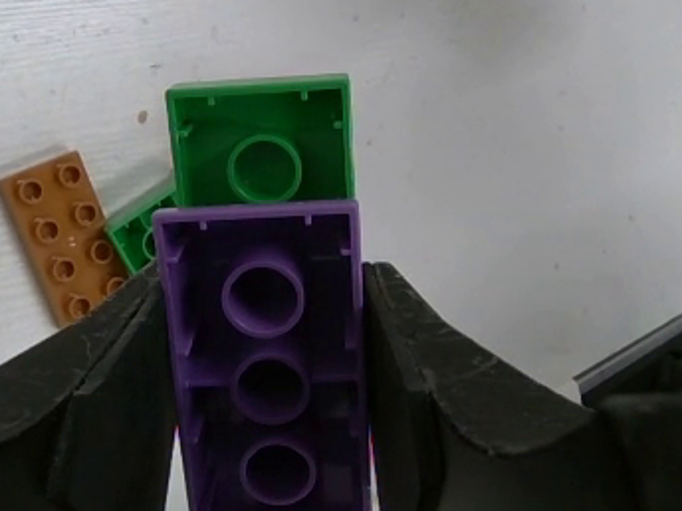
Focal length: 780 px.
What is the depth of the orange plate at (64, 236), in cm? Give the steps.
Physical span ≈ 3.1 cm
Edges: (27, 253), (103, 219)
Span in pixels = √((103 − 27)² + (253 − 219)²) = 83 px
Distance from the camera = focal length × physical span / span in pixels = 780 × 3.1 / 83 = 29.1 cm
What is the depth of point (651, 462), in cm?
3.2
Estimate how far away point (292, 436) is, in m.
0.132
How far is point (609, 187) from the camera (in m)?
0.524
